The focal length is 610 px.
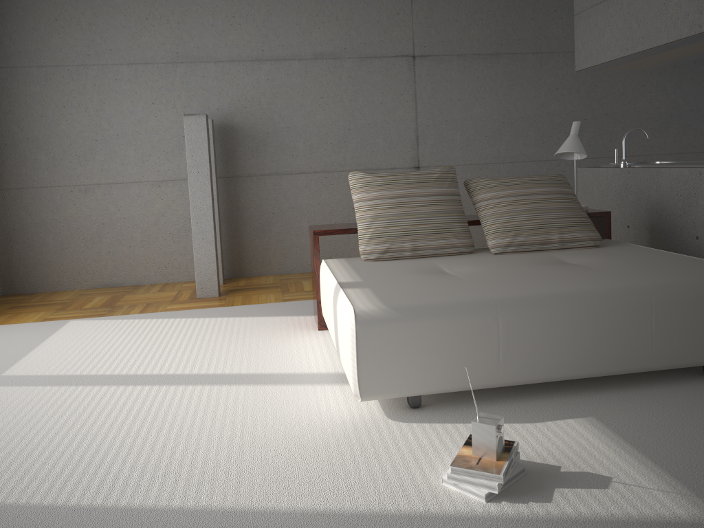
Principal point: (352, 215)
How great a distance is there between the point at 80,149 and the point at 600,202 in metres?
5.20

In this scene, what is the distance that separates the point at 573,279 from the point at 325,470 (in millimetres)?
1615

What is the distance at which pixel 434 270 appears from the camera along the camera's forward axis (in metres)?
3.64

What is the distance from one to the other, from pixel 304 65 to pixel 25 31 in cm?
281

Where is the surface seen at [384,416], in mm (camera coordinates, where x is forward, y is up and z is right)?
(2817, -931, 151)

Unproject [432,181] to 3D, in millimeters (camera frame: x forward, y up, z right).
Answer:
(4265, 240, 562)

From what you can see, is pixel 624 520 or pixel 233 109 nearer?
pixel 624 520

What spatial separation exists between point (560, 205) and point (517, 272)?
40.4 inches

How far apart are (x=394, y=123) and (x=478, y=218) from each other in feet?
8.18

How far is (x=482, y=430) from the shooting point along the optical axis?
7.12 ft

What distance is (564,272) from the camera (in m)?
3.33

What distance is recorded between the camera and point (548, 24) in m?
6.87

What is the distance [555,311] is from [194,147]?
12.2 feet

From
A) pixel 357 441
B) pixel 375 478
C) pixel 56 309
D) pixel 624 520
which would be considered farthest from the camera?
pixel 56 309

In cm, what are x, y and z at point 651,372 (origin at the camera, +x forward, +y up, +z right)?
(320, -83, 157)

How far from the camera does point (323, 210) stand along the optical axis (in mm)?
6672

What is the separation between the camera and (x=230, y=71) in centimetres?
642

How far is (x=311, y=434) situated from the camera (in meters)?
2.66

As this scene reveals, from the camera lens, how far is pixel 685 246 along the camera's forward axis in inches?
181

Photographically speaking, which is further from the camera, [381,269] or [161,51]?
[161,51]

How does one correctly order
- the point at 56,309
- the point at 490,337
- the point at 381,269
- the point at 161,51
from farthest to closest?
1. the point at 161,51
2. the point at 56,309
3. the point at 381,269
4. the point at 490,337

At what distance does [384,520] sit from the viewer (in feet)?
6.55
